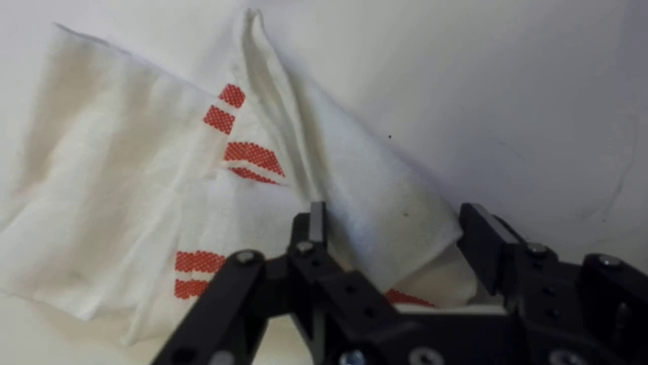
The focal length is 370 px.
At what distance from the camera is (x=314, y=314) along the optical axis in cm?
10.8

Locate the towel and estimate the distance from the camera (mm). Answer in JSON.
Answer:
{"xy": [121, 168], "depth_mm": 197}

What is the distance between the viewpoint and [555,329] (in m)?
0.082

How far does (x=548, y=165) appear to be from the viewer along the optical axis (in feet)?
0.614

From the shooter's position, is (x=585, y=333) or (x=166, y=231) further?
(x=166, y=231)

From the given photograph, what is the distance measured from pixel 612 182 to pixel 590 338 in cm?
14.2

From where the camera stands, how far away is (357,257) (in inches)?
6.95

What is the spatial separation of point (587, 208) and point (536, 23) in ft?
0.312

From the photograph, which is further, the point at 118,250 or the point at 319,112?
the point at 118,250

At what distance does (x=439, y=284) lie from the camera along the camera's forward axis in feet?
0.607

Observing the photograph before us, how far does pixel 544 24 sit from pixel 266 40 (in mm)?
134

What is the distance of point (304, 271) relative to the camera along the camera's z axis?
111 millimetres

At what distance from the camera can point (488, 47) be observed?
7.17 inches

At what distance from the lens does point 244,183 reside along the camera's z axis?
0.611 ft

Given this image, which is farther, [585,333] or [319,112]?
[319,112]

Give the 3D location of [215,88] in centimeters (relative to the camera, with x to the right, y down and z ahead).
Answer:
(-5.8, -5.0, 19.8)

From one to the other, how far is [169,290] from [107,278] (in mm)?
40

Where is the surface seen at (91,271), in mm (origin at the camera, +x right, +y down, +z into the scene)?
(-128, 48, 206)
